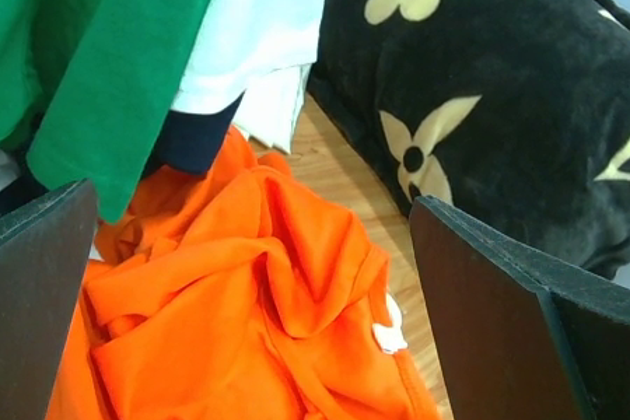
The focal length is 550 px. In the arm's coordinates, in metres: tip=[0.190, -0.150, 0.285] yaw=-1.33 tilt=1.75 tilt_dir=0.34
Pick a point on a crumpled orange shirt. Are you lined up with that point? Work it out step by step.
Crumpled orange shirt: pixel (247, 326)
Spot straight below the gripper: (91, 406)
Error right in the picture ≈ 0.077 m
Error up in the picture ≈ 0.070 m
Picture right, in the arm's axes = (cos(yaw), sin(yaw)) = (cos(-1.33), sin(-1.33)) = (0.238, -0.971)
Picture up, in the arm's axes = (-sin(yaw), cos(yaw)) = (0.971, 0.238)
Move = error right · picture right + error up · picture up = 0.077 · (0.238, -0.971) + 0.070 · (0.971, 0.238) = (0.086, -0.058) m
New position = tip + move = (0.190, -0.150) + (0.086, -0.058) = (0.276, -0.208) m
Length of the move = √(0.086² + (-0.058)²) = 0.104 m
Lined up (within 0.02 m)? 0.104 ≥ 0.02, so no
